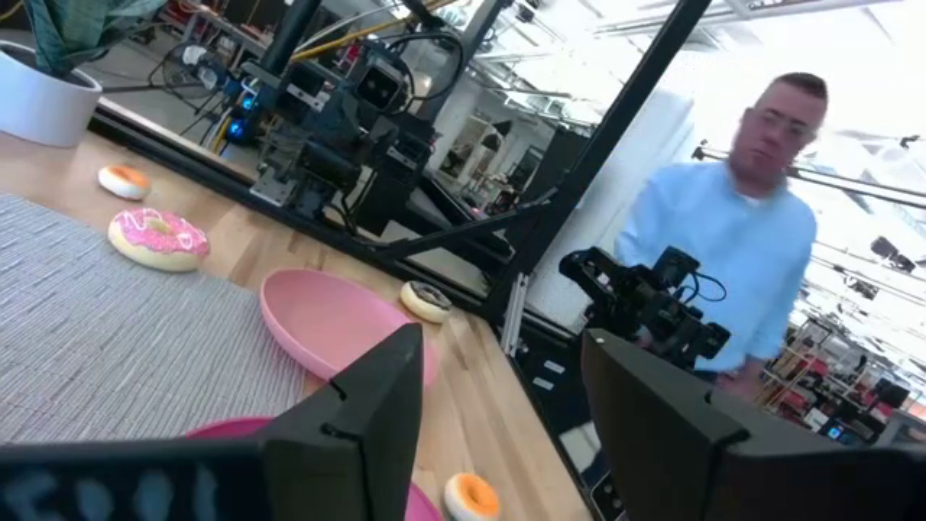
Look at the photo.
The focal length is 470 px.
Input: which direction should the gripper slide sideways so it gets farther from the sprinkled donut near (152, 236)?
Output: Right.
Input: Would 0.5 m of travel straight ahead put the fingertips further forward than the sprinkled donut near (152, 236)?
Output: Yes.
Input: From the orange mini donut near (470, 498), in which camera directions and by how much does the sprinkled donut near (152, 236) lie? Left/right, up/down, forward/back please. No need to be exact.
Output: Left: 0.28 m, up: 0.20 m, forward: 0.06 m.
